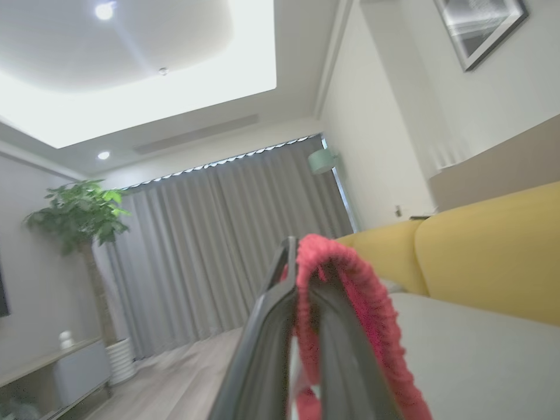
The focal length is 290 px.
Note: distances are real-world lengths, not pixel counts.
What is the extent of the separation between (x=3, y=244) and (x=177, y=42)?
202.9 centimetres

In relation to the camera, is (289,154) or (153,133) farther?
(289,154)

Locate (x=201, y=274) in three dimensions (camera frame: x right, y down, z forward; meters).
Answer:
(-0.944, 0.783, 3.484)

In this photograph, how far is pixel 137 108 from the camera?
2796mm

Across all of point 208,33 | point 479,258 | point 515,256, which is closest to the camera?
point 515,256

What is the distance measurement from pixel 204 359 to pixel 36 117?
2.55 meters

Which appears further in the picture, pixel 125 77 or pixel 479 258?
pixel 125 77

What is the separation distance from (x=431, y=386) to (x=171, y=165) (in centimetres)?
362.3

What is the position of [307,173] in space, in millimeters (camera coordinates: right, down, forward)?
(362, -470, 3709)

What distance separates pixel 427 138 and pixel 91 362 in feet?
9.56

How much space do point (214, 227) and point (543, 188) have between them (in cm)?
322.4

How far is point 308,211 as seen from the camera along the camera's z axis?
362.3cm

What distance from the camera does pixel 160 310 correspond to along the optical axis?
3407 millimetres

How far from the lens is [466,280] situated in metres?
1.06

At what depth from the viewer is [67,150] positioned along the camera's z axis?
10.084ft

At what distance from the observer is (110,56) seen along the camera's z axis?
2.18 metres

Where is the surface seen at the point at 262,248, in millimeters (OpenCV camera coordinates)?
(-209, 483, 3538)

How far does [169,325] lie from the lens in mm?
3371

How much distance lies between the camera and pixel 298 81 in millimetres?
3051

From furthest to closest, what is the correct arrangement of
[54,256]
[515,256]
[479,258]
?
[54,256], [479,258], [515,256]

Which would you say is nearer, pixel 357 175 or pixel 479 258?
pixel 479 258

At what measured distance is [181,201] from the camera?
3.64m

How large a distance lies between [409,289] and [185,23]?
232.2 cm
